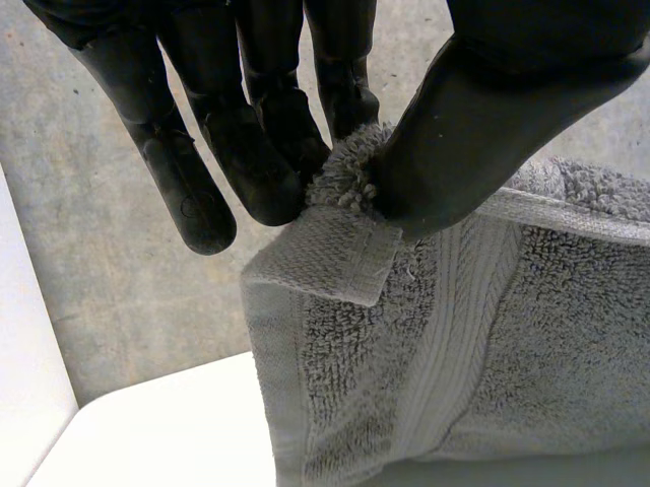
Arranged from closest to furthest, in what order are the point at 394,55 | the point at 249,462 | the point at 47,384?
the point at 249,462, the point at 47,384, the point at 394,55

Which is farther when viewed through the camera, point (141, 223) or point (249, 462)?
point (141, 223)

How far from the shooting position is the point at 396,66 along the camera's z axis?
0.73 m

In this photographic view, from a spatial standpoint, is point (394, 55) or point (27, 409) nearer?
point (27, 409)

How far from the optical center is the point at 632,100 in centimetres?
87.7

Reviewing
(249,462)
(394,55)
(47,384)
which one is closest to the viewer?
(249,462)

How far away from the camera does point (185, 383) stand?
2.076 feet

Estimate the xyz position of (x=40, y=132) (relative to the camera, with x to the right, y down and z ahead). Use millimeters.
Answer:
(-423, -170, 584)

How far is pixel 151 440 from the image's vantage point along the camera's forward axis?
0.49 metres

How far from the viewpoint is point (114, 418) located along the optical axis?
0.56m

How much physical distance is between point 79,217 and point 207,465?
41.9 cm

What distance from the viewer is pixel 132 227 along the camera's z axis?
24.96 inches

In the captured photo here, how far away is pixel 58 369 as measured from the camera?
0.59m

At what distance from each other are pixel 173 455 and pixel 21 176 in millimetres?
459

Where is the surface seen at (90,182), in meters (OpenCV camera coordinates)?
(-0.362, -0.100, 0.610)

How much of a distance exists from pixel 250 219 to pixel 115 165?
0.735 feet

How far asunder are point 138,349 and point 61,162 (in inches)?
12.44

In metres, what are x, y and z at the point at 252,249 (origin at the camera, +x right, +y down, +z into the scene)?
(-0.127, 0.004, 0.688)

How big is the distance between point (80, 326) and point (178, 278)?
0.542 ft

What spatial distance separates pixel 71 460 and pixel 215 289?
298mm

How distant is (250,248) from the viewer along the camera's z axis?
2.254ft

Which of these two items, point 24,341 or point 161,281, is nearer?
point 24,341

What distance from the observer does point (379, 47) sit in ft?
2.34
